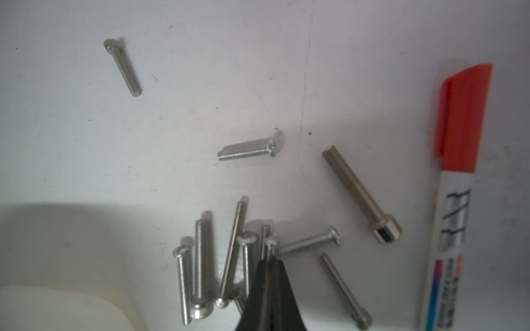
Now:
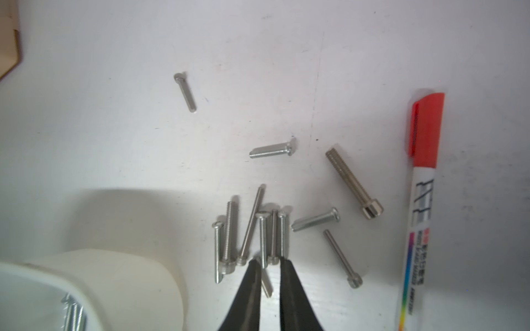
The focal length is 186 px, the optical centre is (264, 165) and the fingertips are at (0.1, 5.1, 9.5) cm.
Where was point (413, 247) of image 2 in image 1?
[440, 280]
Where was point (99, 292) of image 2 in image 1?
out of view
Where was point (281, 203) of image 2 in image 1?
[263, 219]
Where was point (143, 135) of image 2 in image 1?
[71, 130]
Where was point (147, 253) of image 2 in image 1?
[93, 287]
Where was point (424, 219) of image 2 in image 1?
[457, 243]
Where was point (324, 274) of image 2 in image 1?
[321, 310]
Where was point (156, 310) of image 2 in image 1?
out of view
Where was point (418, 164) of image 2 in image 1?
[448, 167]
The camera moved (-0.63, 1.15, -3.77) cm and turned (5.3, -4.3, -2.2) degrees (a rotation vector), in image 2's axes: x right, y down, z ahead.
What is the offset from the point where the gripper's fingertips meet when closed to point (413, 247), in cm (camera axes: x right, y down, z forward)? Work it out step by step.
In image 1: (440, 280)
Lens distortion: small
Corrected for the turn = (440, 280) rotated by (-5.3, 4.3, 2.2) degrees = (477, 325)
Disparity in y = 325 − 247 = 78 px
Pixels from centre = 325 − 165 = 160 px
Depth = (focal length × move down − pixels from centre × move ahead) / disparity = (186 × 1.15 − 160 × (-3.77)) / 78 = (213.9 − (-603.2)) / 78 = 817.1 / 78 = 10.5 cm
Right of the camera ≈ 8.4 cm
Down from the camera ≈ 4.4 cm
From the fingertips = (right, down, depth) − fingertips = (8.4, 4.4, 10.5) − (0.1, 5.1, 9.5) = (8.3, -0.7, 1.0) cm
Between the fingers? no
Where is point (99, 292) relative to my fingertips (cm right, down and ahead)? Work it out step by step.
In image 1: out of view, so can't triangulate
Depth ≈ 10.4 cm
Right of the camera ≈ -9.3 cm
Down from the camera ≈ 6.7 cm
From the fingertips = (right, down, depth) − fingertips = (-9.3, 6.7, 10.4) − (0.1, 5.1, 9.5) = (-9.4, 1.6, 0.9) cm
Between the fingers? no
